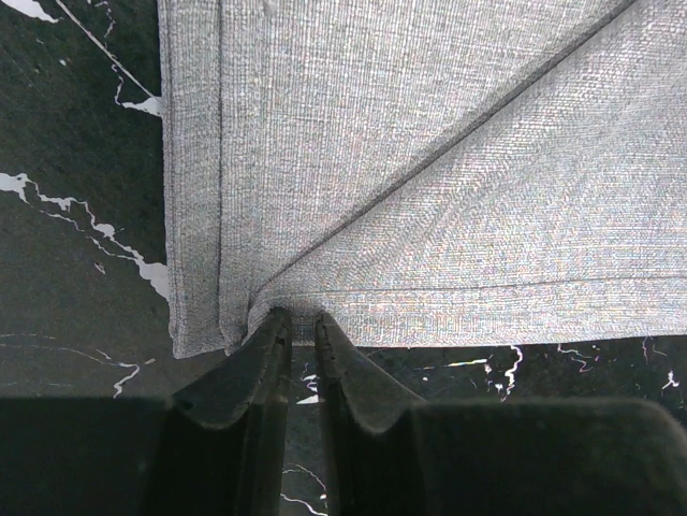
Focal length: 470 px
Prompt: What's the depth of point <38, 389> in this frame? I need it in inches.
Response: 5.4 inches.

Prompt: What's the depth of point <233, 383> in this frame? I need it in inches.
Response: 3.4 inches.

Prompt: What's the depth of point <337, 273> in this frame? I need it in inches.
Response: 5.6 inches.

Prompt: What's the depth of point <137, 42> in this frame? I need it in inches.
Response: 4.0 inches.

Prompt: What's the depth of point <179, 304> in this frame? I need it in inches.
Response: 5.1 inches.

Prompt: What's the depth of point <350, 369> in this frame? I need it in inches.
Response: 3.7 inches.

